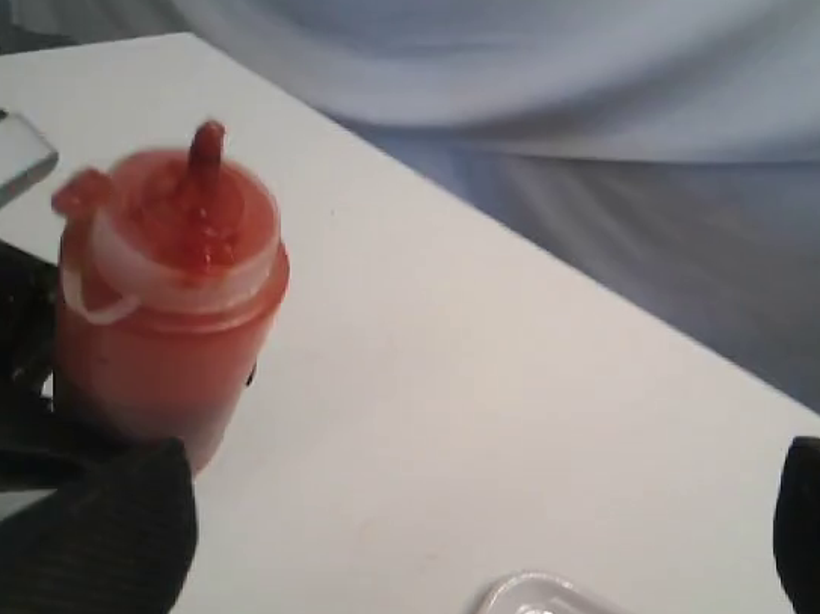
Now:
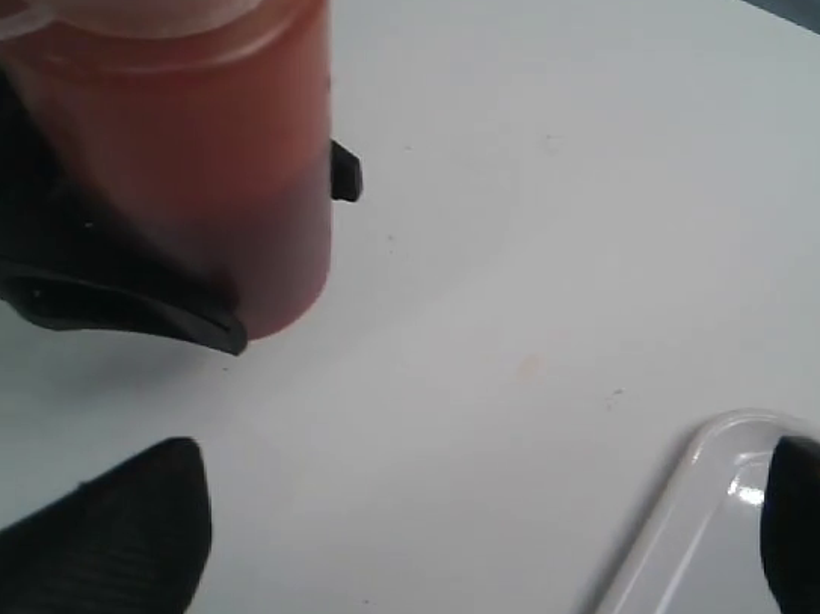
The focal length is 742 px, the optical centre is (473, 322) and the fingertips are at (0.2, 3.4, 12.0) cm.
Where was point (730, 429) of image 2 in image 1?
[517, 584]
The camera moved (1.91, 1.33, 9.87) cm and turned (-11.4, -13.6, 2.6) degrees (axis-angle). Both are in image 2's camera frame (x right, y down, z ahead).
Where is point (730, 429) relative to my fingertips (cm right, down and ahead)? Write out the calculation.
Same point in image 1: (517, 584)
Lens distortion: small
With the camera's turn undone = (517, 584) rotated by (11.4, 13.6, -2.6) degrees = (702, 428)
Shift in x = 702 − 730 = -28 px
Pixels from centre = 702 − 473 = 229 px
Depth = (focal length × move right − pixels from centre × move ahead) ÷ shift = (742 × 1.91 − 229 × 9.87) ÷ (-28) = (1417.22 − 2260.23) ÷ (-28) = -843.01 ÷ (-28) = 30.1 cm
Right of the camera = (x − centre x) × depth ÷ focal length = (730 − 473) × 30.1 ÷ 742 = 10.4 cm
Down from the camera = (y − centre y) × depth ÷ focal length = (429 − 322) × 30.1 ÷ 742 = 4.3 cm
From the fingertips = (right, down, depth) − fingertips = (10.4, 4.3, 30.1) − (0.2, 3.4, 12.0) = (10.2, 0.9, 18.1) cm
Is that point where the fingertips would close? no
